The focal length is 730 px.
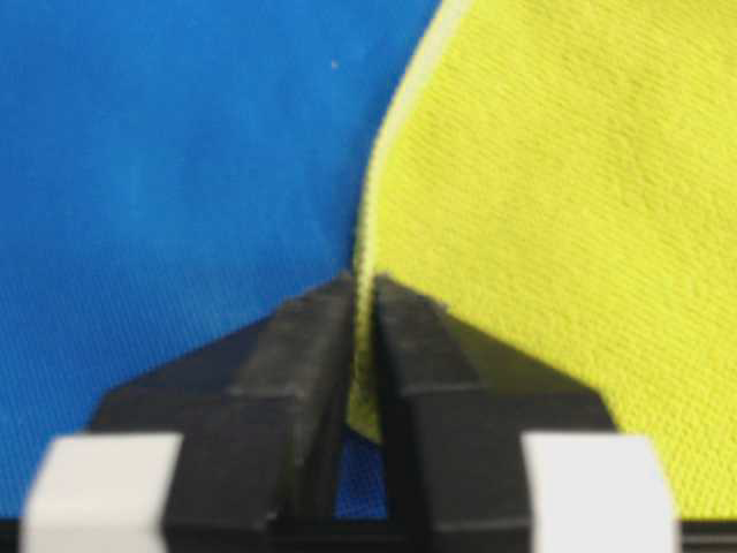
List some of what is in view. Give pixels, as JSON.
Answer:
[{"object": "yellow cloth", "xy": [553, 207]}]

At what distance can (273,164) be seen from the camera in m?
0.161

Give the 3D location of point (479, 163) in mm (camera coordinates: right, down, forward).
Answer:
(29, -25, 170)

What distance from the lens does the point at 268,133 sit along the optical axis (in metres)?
0.163

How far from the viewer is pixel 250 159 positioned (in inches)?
6.36

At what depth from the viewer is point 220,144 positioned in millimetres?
163

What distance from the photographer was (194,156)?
0.162m

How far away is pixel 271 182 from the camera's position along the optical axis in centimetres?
16.0

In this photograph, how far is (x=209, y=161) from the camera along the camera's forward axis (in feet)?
0.530

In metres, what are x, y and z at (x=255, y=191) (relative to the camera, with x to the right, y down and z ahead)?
(-0.022, -0.017, 0.160)

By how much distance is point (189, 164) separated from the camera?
16.2 cm
